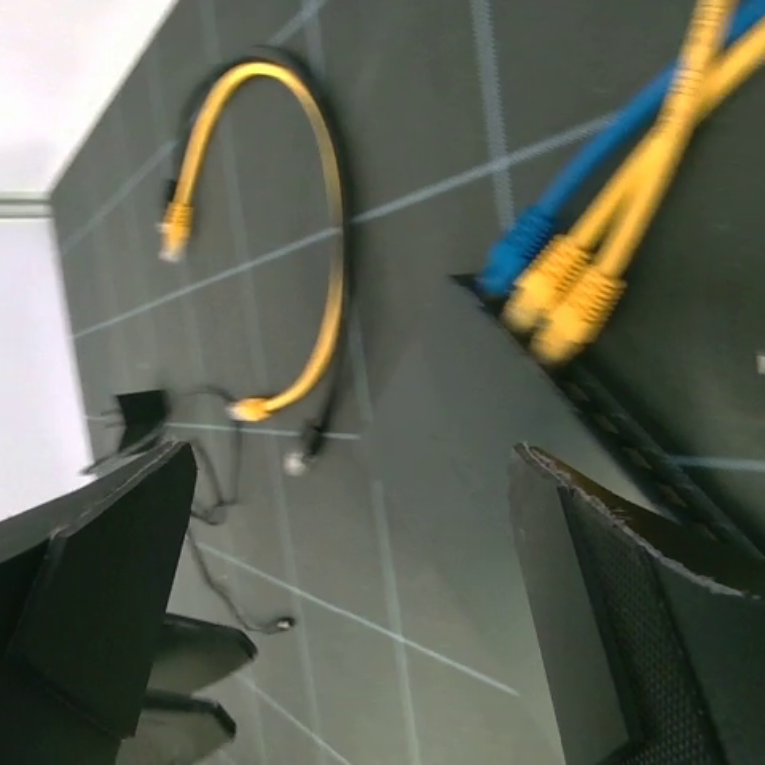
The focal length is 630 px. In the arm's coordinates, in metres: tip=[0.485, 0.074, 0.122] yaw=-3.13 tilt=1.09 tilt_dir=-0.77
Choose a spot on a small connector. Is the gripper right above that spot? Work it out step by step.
Small connector: pixel (533, 231)
Going straight down, the gripper lands at: (555, 410)
Error right in the picture ≈ -0.019 m
Error up in the picture ≈ 0.055 m
Picture right, in the arm's axes = (cos(yaw), sin(yaw)) = (cos(-3.13), sin(-3.13)) = (-1.000, -0.012)
Picture up, in the arm's axes = (-sin(yaw), cos(yaw)) = (0.012, -1.000)
Move = error right × picture right + error up × picture up = -0.019 × (-1.000, -0.012) + 0.055 × (0.012, -1.000) = (0.020, -0.055) m
Goal = tip + move = (0.485, 0.074) + (0.020, -0.055) = (0.505, 0.019) m
Distance to move = √(0.020² + (-0.055)²) = 0.059 m
Lined up (within 0.02 m)? 0.059 ≥ 0.02, so no
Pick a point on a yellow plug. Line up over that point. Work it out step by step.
Yellow plug: pixel (560, 263)
Going straight down, the gripper lands at: (555, 410)
Error right in the picture ≈ -0.008 m
Error up in the picture ≈ 0.045 m
Picture right, in the arm's axes = (cos(yaw), sin(yaw)) = (cos(-3.13), sin(-3.13)) = (-1.000, -0.012)
Picture up, in the arm's axes = (-sin(yaw), cos(yaw)) = (0.012, -1.000)
Move = error right × picture right + error up × picture up = -0.008 × (-1.000, -0.012) + 0.045 × (0.012, -1.000) = (0.009, -0.045) m
Goal = tip + move = (0.485, 0.074) + (0.009, -0.045) = (0.494, 0.029) m
Distance to move = √(0.009² + (-0.045)²) = 0.046 m
Already lined up (within 0.02 m)? 0.046 ≥ 0.02, so no
